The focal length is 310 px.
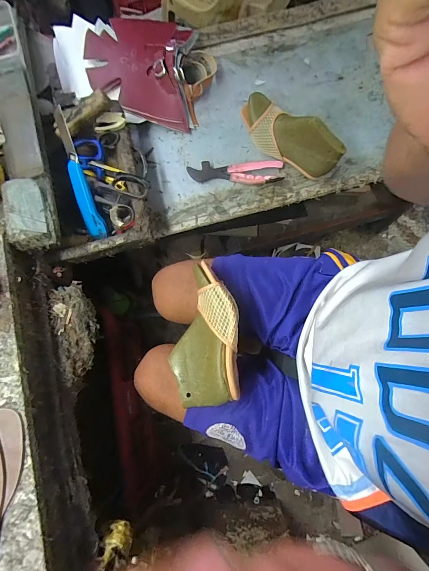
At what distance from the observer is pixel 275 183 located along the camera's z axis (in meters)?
0.636

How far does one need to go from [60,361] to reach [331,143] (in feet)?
1.939

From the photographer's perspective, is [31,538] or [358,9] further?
[358,9]

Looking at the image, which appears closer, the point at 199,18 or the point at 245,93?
the point at 245,93

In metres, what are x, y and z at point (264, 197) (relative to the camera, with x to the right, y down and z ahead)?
(0.104, -0.184, 0.638)

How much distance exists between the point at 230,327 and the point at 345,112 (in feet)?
1.915

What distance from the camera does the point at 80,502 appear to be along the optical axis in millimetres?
431

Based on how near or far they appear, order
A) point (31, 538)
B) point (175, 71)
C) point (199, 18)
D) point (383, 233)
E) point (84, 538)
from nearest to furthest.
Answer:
1. point (31, 538)
2. point (84, 538)
3. point (175, 71)
4. point (199, 18)
5. point (383, 233)

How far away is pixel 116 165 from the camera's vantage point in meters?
0.623

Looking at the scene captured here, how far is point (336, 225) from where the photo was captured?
959 millimetres

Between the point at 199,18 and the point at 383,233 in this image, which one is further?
the point at 383,233

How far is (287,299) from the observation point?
1.668 feet

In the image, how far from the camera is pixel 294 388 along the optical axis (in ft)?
1.599

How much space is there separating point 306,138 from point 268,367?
43.1 centimetres

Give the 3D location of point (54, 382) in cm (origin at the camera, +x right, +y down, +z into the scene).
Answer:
(-23.7, 14.4, 45.3)

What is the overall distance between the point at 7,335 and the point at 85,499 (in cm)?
25.8

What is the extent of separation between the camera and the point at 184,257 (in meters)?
0.928

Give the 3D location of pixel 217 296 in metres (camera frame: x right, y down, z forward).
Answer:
(0.004, 0.015, 0.438)

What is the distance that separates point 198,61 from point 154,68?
125mm

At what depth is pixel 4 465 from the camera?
0.364 m

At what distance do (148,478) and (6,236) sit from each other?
0.744 m

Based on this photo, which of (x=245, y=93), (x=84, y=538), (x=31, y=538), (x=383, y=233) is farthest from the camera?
(x=383, y=233)

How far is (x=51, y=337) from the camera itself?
47.4 centimetres
